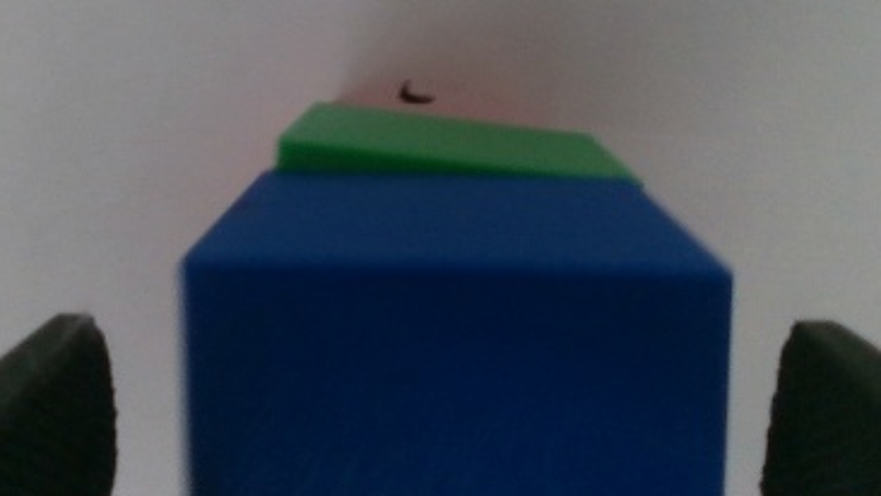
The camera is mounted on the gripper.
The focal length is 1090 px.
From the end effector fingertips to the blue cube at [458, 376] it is 0.4 centimeters.
